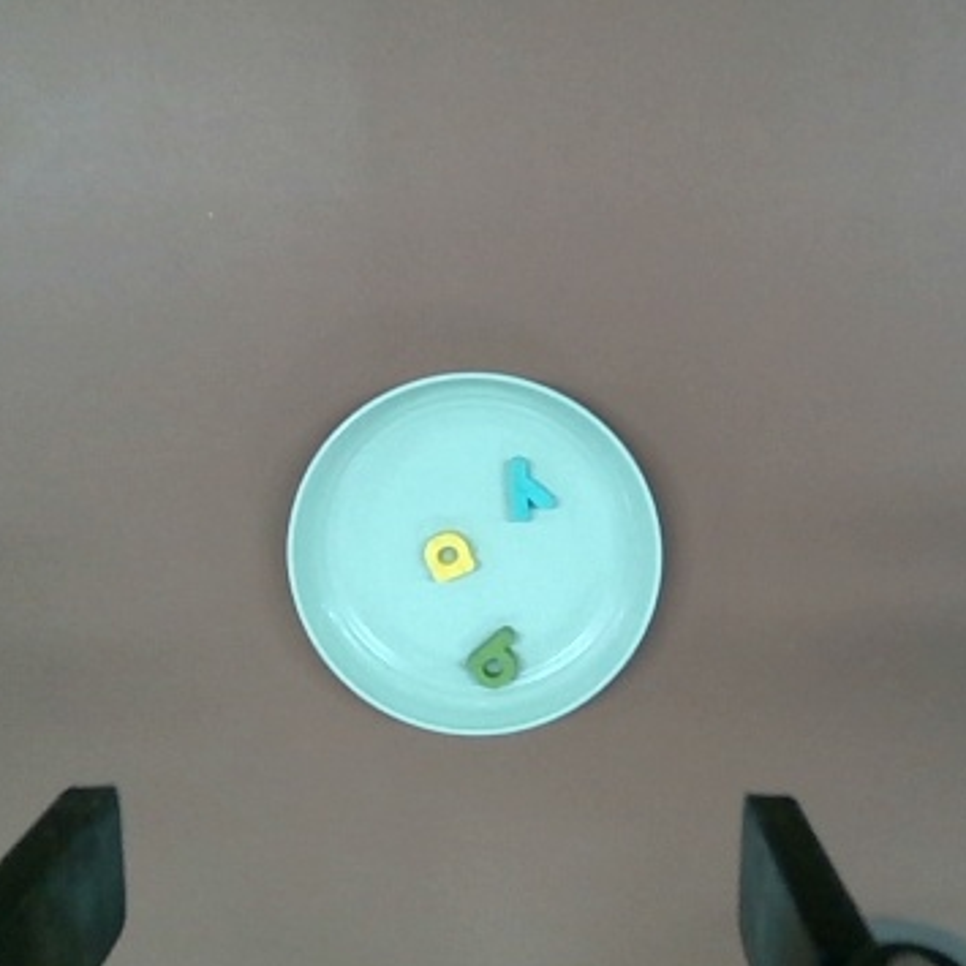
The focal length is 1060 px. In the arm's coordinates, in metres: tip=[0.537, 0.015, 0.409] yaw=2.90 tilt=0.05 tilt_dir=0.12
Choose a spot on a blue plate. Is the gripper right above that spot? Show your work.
Blue plate: pixel (499, 463)
Spot straight below the gripper: (517, 444)
Offset right in the picture ≈ -0.010 m
Offset up in the picture ≈ -0.011 m
Picture right, in the arm's axes = (cos(yaw), sin(yaw)) = (cos(2.90), sin(2.90)) = (-0.971, 0.239)
Picture up, in the arm's axes = (-sin(yaw), cos(yaw)) = (-0.239, -0.971)
Move = offset right · picture right + offset up · picture up = -0.010 · (-0.971, 0.239) + (-0.011) · (-0.239, -0.971) = (0.012, 0.008) m
Target = tip + move = (0.537, 0.015) + (0.012, 0.008) = (0.549, 0.023) m
Distance to move = √(0.012² + 0.008²) = 0.014 m
Lined up (within 0.02 m)? 0.014 < 0.02, so yes
